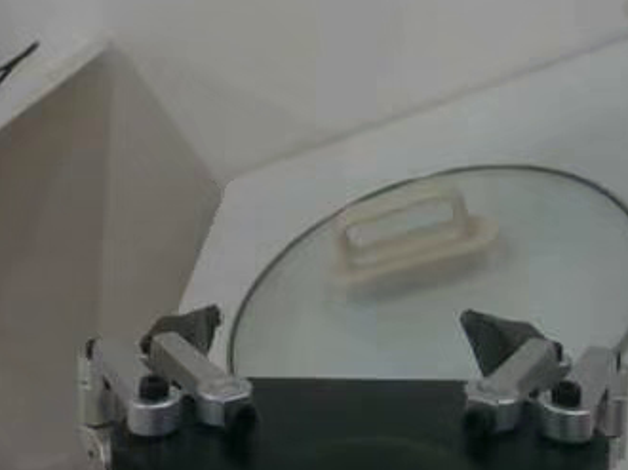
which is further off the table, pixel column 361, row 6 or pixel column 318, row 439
Pixel column 318, row 439.

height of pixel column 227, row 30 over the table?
154 mm.

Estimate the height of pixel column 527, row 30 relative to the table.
40 mm.

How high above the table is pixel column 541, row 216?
0 mm.

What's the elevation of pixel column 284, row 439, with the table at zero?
181 mm.

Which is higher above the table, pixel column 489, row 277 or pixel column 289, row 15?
Pixel column 289, row 15.

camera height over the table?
271 mm.

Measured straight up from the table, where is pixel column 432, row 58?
46 mm.

